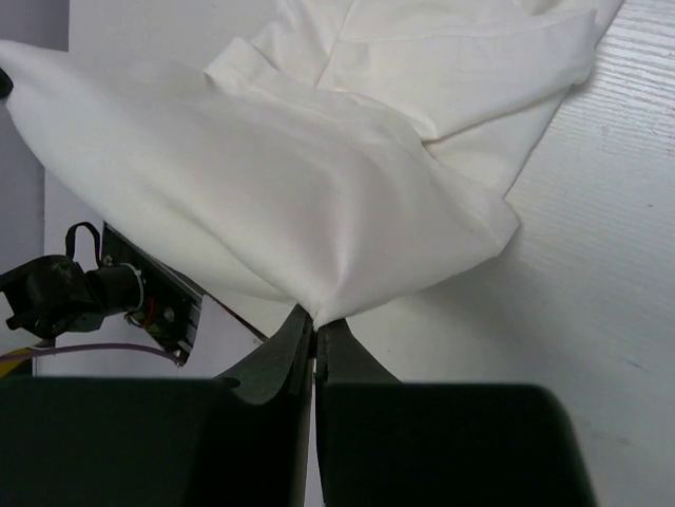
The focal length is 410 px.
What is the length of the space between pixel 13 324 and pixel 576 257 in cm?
51.4

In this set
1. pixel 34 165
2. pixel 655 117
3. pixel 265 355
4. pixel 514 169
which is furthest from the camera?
pixel 34 165

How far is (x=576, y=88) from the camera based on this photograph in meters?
0.24

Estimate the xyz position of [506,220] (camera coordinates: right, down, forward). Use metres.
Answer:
(0.111, -0.026, 0.271)

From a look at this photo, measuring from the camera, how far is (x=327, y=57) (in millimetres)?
336

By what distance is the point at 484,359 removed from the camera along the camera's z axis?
305mm

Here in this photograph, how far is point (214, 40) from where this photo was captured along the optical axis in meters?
0.41

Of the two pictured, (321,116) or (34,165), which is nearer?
(321,116)

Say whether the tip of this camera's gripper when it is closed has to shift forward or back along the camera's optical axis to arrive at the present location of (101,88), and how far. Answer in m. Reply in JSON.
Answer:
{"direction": "forward", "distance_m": 0.052}

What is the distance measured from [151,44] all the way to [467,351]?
1.545ft

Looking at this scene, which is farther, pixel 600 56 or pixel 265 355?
pixel 600 56

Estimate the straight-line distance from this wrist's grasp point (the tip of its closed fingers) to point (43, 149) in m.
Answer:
0.18

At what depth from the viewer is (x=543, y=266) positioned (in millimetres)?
270

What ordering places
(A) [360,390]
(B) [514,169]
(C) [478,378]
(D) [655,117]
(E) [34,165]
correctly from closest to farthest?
(A) [360,390] < (D) [655,117] < (B) [514,169] < (C) [478,378] < (E) [34,165]

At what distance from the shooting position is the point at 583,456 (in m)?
0.28

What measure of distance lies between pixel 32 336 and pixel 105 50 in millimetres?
363

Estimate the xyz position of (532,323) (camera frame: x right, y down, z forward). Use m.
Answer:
(0.133, 0.044, 0.280)

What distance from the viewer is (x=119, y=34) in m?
0.50

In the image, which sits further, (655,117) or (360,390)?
(655,117)

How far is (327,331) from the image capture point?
0.349 feet

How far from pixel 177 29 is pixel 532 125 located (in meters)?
0.38

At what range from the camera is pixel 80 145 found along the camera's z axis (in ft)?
0.66

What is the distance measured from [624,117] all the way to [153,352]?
554 millimetres

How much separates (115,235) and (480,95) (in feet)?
1.67

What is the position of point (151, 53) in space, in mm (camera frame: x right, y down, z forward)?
(-215, -238, 472)

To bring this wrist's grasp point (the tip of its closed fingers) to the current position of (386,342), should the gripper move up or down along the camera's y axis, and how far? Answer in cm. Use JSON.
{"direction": "down", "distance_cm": 5.4}

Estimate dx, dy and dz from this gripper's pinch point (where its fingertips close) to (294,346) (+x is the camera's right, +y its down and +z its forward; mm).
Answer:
(-4, 3, -54)
